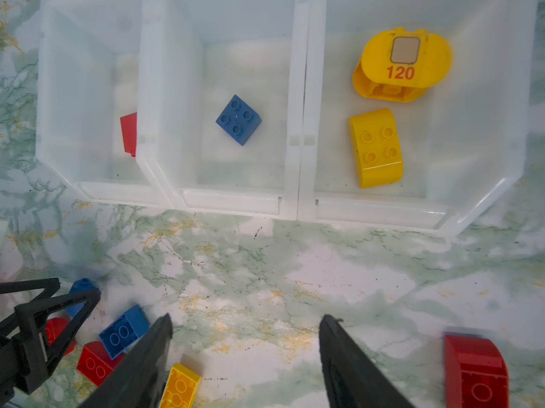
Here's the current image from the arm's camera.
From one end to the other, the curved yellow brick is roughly 61 millimetres.
